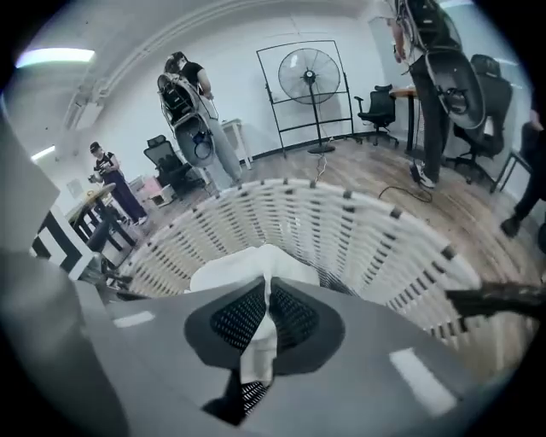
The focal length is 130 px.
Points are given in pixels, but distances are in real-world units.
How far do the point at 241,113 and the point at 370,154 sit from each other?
80.06 inches

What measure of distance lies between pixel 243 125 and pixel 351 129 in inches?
72.96

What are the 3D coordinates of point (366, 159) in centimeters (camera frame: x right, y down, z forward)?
(99.9, -58.3, 112.3)

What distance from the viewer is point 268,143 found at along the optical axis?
217.1 cm

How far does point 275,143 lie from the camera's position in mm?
2178

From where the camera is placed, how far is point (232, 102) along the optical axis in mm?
1698

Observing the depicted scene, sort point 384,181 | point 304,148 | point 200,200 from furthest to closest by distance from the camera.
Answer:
point 304,148, point 200,200, point 384,181

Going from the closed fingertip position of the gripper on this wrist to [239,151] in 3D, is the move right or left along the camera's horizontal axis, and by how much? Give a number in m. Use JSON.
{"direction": "left", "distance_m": 0.592}

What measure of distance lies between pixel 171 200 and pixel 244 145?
1.613m

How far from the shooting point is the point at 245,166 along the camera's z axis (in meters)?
2.100

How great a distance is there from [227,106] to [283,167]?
1542 mm

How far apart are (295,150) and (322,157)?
0.783 m

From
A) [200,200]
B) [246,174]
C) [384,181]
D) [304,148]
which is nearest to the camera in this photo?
[384,181]

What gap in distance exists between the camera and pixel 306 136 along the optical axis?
2123 mm

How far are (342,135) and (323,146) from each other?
0.773 metres

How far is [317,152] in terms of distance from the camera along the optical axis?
1619 mm

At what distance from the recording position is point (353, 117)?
1.814m

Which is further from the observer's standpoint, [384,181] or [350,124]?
[350,124]

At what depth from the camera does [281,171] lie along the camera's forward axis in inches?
55.86

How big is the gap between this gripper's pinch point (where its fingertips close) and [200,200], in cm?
162.0

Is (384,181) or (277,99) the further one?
(277,99)

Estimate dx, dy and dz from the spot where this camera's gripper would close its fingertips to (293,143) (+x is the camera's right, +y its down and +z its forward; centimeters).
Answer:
(40.1, -135.3, 208.5)

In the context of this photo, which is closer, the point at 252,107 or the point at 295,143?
the point at 252,107

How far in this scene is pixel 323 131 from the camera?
2.057m

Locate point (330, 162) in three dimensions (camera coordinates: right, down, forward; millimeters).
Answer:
(629, -554, 1257)

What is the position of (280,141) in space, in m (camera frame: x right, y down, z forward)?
(0.156, -1.324, 2.154)
